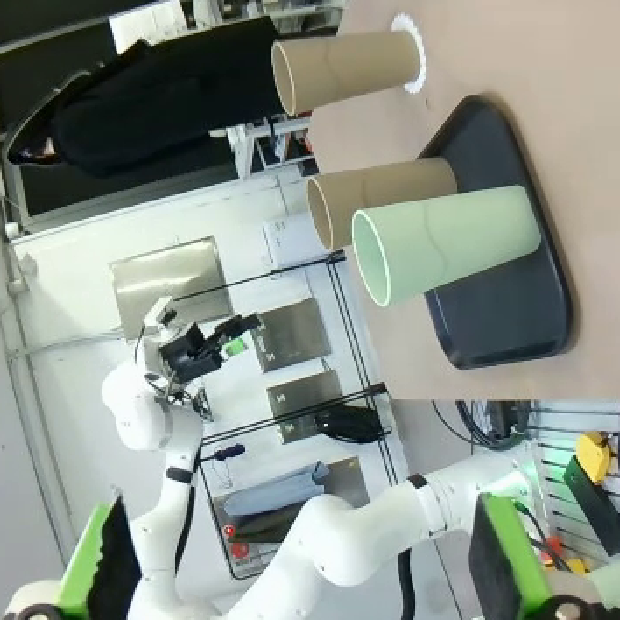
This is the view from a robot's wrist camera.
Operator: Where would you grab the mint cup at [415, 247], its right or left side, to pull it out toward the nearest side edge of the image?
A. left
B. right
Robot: B
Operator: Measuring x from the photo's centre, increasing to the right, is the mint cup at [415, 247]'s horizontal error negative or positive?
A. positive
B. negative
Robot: A
